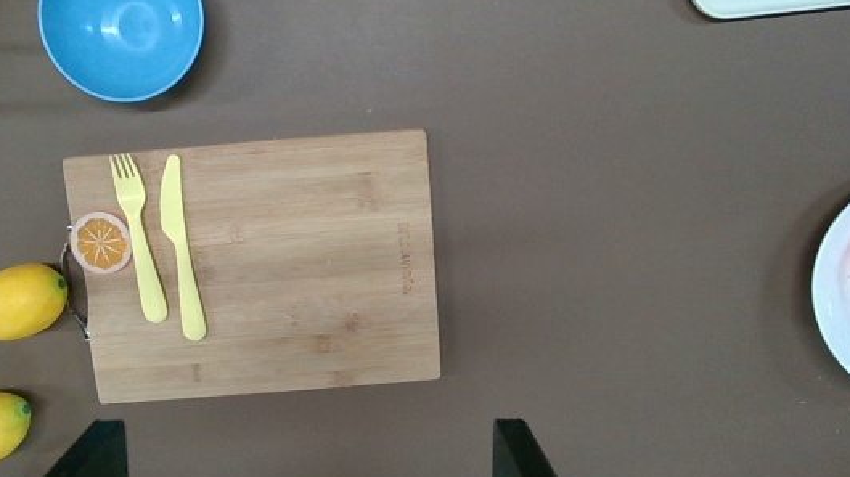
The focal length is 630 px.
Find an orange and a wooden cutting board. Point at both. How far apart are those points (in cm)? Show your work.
Orange: pixel (100, 240), depth ~ 56.8 cm
Wooden cutting board: pixel (310, 240), depth ~ 57.3 cm
Offset across the image ~ 19.2 cm
Depth offset = 57.3 - 56.8 = 0.5 cm
Total distance = sqrt(offset across the image**2 + depth offset**2) = sqrt(19.2**2 + 0.5**2) = 19.2 cm
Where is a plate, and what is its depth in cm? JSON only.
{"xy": [836, 267], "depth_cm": 57.5}
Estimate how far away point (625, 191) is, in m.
0.582
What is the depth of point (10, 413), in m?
0.570
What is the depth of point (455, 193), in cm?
58.1
